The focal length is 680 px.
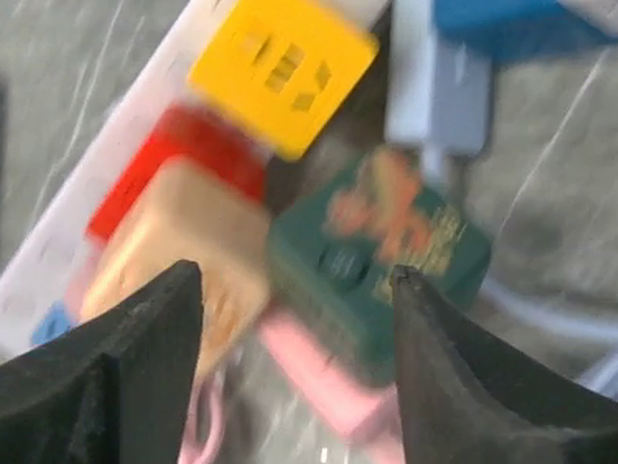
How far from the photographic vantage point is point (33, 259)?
372 mm

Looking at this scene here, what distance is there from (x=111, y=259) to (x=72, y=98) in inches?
9.82

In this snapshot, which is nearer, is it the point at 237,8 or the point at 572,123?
the point at 237,8

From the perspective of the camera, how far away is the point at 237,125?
343 millimetres

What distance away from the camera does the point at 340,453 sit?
0.35 m

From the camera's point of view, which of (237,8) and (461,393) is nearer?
(461,393)

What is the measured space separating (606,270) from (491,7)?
4.99 inches

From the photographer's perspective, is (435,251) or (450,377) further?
(435,251)

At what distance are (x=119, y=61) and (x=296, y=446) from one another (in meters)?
0.27

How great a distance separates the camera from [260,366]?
0.38 metres

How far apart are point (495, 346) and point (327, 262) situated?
0.12 metres

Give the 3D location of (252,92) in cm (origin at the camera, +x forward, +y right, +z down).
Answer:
(27.8, -2.3, -5.8)

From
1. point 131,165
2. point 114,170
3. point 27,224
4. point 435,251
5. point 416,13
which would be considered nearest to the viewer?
point 435,251

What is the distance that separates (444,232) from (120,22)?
314 mm

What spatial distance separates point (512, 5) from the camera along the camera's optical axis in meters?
0.25

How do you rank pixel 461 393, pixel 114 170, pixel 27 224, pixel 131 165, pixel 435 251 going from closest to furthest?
pixel 461 393 → pixel 435 251 → pixel 131 165 → pixel 114 170 → pixel 27 224

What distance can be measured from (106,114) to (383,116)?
195 mm

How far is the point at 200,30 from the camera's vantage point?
1.066ft

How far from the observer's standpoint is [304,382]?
0.868 feet

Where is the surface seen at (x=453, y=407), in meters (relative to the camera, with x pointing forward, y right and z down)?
(0.078, 0.017, 0.020)

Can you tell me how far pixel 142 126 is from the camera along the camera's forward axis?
0.34 meters

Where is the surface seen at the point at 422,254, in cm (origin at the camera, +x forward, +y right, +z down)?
(21.2, 3.5, 0.7)

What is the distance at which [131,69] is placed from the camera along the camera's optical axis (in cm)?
43.3
